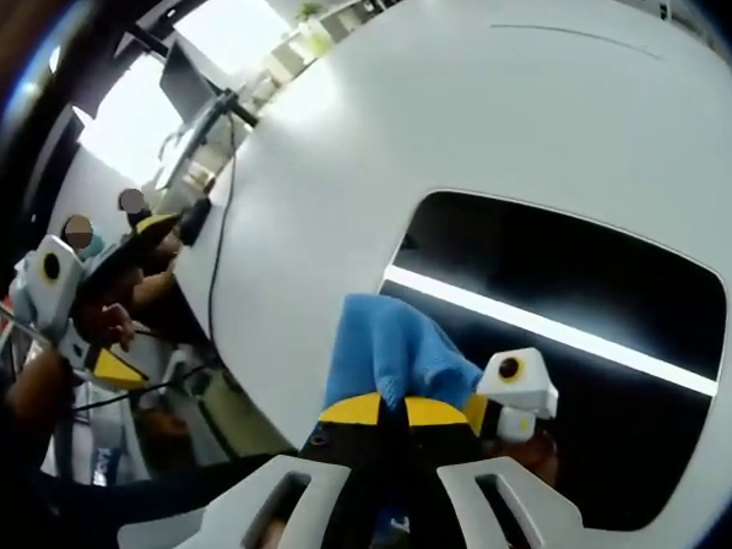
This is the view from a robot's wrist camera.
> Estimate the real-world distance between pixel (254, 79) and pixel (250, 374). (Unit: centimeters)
440 centimeters
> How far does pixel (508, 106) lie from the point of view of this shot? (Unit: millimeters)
163 millimeters
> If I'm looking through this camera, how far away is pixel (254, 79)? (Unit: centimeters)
287 centimeters
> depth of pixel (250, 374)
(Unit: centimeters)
20 centimeters
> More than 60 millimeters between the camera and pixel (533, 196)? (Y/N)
Y
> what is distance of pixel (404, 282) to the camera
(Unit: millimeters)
153 millimeters
